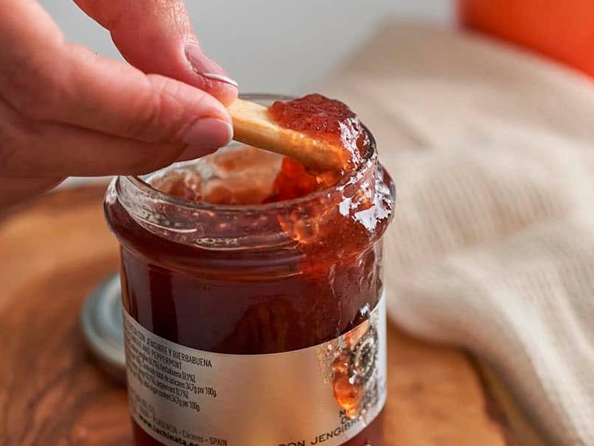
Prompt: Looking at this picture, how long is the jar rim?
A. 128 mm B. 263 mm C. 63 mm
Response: C. 63 mm

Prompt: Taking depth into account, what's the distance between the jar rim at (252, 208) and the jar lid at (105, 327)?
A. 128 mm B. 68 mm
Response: A. 128 mm

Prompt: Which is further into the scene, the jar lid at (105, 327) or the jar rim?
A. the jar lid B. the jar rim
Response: A. the jar lid

